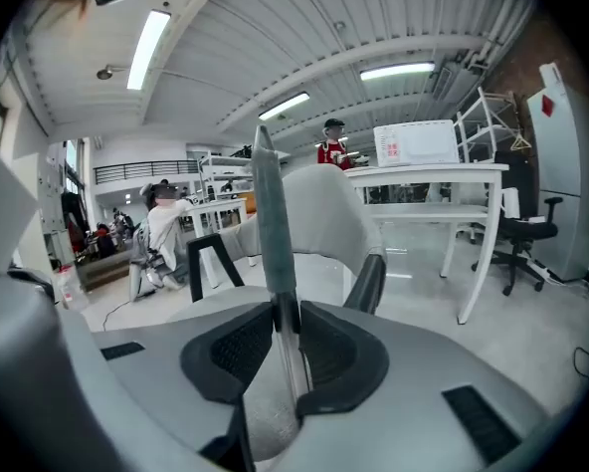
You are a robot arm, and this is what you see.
What's the spatial distance between the broom at (271, 224) and the grey padded chair at (318, 215) in m? Round it.
0.3 m
What depth does the camera see the grey padded chair at (318, 215) at in m? Round it.
0.4 m
Which sits further from the lens, point (181, 132) or the broom at (271, 224)?
point (181, 132)
